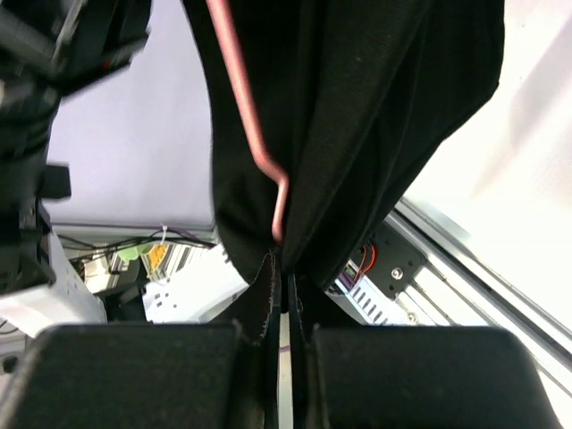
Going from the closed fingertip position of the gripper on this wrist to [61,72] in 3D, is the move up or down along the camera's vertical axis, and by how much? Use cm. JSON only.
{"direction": "up", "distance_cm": 6.9}

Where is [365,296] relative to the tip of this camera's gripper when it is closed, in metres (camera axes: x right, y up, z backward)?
(0.103, -0.085, -0.319)

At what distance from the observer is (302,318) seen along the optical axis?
0.274ft

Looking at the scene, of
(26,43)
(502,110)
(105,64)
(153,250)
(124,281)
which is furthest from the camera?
(124,281)

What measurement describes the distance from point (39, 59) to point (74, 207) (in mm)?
531

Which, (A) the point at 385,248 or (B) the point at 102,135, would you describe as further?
(B) the point at 102,135

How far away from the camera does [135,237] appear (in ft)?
2.142

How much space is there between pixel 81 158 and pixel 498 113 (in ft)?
1.844

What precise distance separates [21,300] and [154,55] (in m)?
0.386

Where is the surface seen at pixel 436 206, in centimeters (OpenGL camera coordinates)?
(17.2, 1.4, -40.8)

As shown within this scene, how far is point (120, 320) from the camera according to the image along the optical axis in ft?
1.398

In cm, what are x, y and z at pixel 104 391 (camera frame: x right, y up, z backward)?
(-1.6, -1.5, -3.1)

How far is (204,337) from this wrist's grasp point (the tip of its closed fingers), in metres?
0.111

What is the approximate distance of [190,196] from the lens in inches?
26.99

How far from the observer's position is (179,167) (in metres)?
0.636

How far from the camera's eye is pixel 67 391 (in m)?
0.030

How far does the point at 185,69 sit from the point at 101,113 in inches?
5.54

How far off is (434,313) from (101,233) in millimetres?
544

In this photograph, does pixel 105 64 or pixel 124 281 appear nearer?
pixel 105 64

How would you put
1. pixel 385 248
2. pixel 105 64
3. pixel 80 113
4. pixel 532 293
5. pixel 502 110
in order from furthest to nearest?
1. pixel 80 113
2. pixel 385 248
3. pixel 502 110
4. pixel 532 293
5. pixel 105 64

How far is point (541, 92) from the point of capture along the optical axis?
33.9 cm

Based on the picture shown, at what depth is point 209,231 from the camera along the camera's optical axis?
0.758 m

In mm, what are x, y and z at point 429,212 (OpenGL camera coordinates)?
(166, 7, -415)

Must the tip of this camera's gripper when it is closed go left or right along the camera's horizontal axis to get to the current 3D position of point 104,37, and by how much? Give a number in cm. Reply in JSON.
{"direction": "left", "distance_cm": 6.3}

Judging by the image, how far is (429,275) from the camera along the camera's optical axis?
0.407 meters

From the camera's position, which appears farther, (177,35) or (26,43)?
(177,35)

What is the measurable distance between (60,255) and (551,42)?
493 mm
